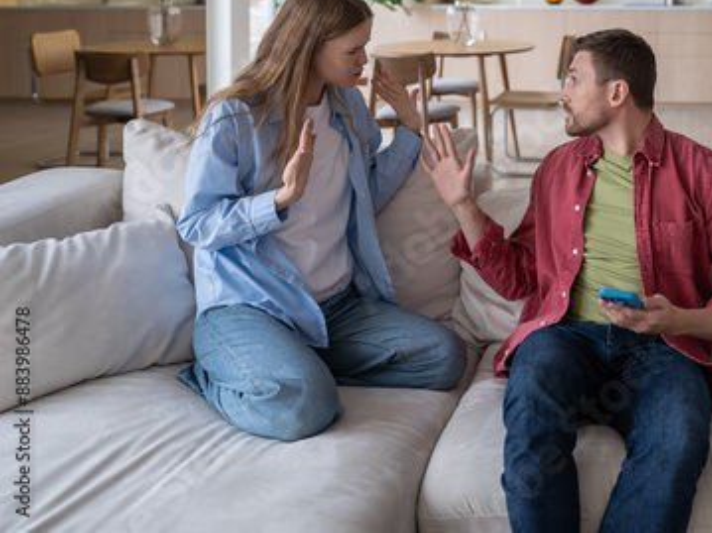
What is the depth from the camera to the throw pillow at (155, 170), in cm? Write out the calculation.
Edges: (143, 119), (142, 219)
True span parallel to the image plane ≈ 22.2 cm
Span in pixels = √((143 − 142)² + (219 − 119)²) = 100 px
Focal length ≈ 1140 px
Depth = focal length × true span / span in pixels = 1140 × 22.2 / 100 = 253.1 cm
